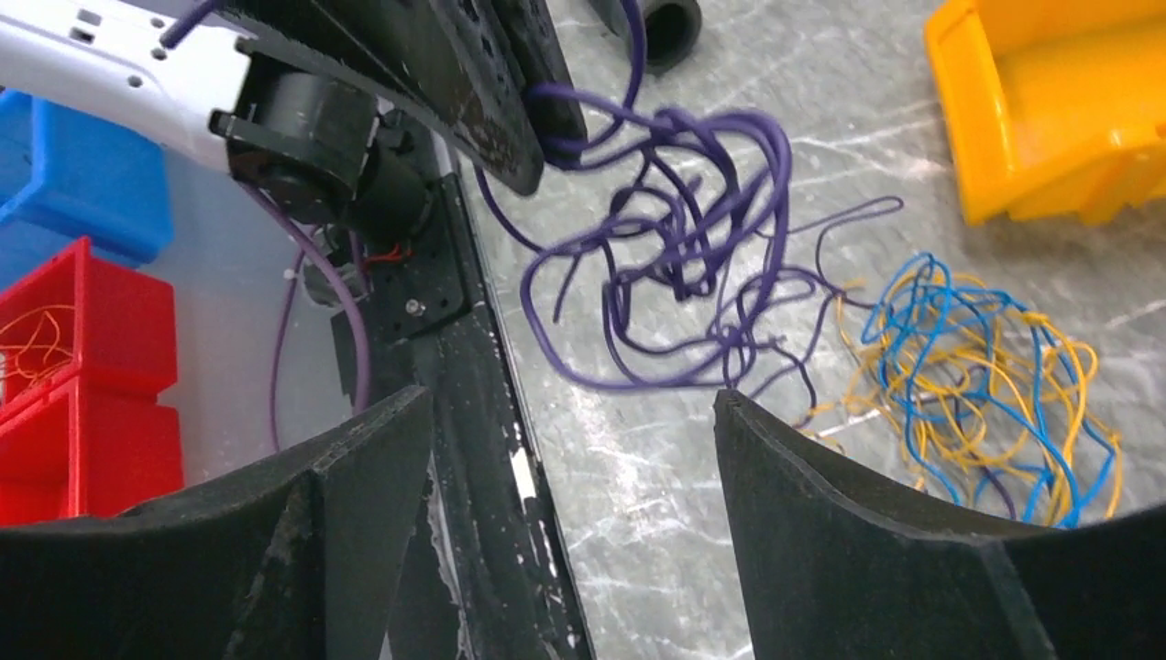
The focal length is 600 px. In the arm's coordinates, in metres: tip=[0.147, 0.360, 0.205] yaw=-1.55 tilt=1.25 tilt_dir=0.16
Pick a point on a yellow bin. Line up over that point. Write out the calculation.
Yellow bin: pixel (1047, 65)
Spot straight below the gripper: (719, 478)
Offset right in the image ≈ 0.189 m
Offset up in the image ≈ 0.205 m
Image right, in the arm's axes = (cos(yaw), sin(yaw)) = (cos(-1.55), sin(-1.55)) = (0.021, -1.000)
Image up, in the arm's axes = (-sin(yaw), cos(yaw)) = (1.000, 0.021)
Move = offset right * image right + offset up * image up = 0.189 * (0.021, -1.000) + 0.205 * (1.000, 0.021) = (0.209, -0.185) m
New position = tip + move = (0.147, 0.360) + (0.209, -0.185) = (0.356, 0.175) m
Length of the move = sqrt(0.209^2 + (-0.185)^2) = 0.279 m
Lined up to begin with (within 0.02 m)? 0.279 >= 0.02, so no
